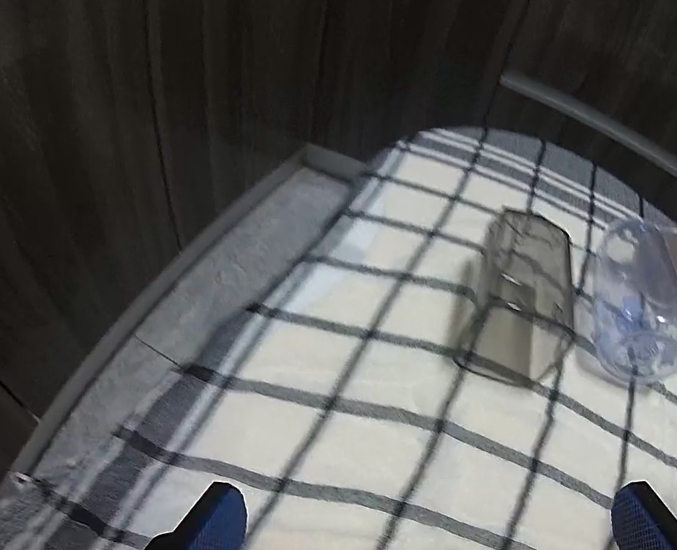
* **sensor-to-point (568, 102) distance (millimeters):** 709
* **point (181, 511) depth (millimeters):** 185
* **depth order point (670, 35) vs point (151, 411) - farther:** point (670, 35)
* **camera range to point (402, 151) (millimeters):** 410
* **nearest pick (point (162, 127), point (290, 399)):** point (290, 399)
